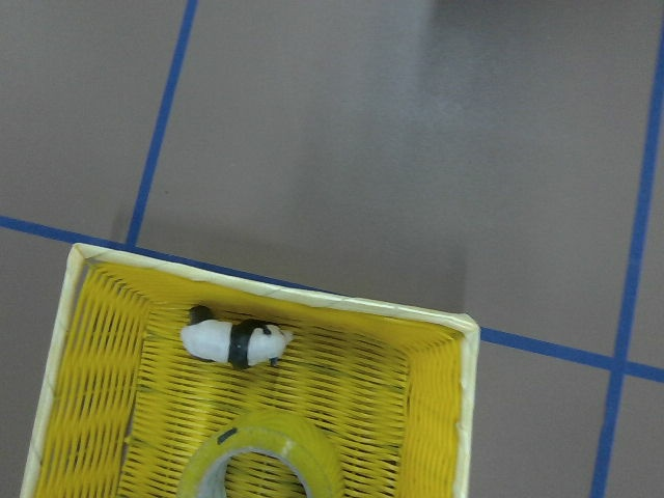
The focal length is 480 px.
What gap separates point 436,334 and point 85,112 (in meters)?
0.362

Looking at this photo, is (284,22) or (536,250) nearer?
(536,250)

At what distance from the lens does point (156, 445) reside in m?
0.381

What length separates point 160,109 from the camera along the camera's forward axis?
425 mm

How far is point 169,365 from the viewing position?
38.8 centimetres

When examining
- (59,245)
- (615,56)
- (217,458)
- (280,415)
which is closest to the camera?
(217,458)

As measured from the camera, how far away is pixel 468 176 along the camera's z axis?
1.280 feet

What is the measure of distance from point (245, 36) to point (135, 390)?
1.039 feet

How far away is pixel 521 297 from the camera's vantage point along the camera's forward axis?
375 millimetres

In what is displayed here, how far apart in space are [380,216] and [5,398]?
14.00 inches

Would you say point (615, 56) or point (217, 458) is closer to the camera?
point (217, 458)

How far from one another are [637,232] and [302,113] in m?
0.286

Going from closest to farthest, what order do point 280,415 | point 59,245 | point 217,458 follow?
point 217,458
point 280,415
point 59,245

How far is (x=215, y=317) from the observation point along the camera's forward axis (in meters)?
0.376

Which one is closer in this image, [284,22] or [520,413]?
[520,413]

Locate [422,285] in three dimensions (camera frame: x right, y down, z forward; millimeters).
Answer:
(72, 31, 383)

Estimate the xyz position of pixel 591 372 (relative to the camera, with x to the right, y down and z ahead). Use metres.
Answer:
(0.197, 0.096, 0.363)

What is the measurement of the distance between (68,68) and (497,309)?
1.421 feet

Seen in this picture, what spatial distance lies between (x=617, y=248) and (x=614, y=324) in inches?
2.31

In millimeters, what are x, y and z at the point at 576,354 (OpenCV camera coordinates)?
(187, 82, 366)

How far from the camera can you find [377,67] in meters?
0.409

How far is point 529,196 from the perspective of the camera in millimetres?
383

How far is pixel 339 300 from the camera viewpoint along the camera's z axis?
1.034 ft
